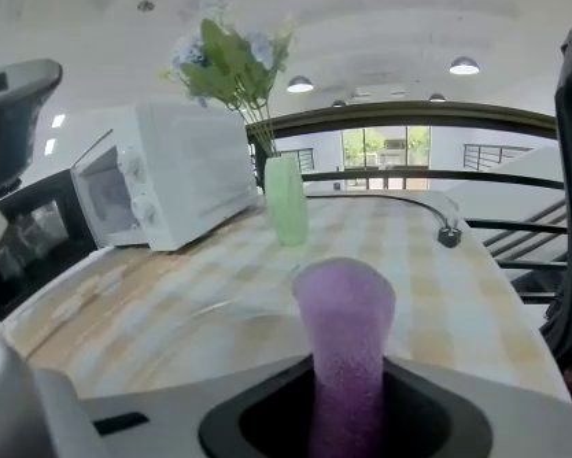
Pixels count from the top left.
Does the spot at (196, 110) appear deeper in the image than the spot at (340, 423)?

yep

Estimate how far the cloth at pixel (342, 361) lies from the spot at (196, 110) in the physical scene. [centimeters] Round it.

approx 46 cm

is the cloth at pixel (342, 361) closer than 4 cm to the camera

nope

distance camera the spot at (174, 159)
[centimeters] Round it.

Roughly 34 cm.

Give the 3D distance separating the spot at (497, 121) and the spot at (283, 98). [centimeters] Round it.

They're about 653 cm apart.

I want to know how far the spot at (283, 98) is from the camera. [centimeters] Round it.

Around 583 cm.

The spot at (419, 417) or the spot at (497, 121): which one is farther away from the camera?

It's the spot at (497, 121).

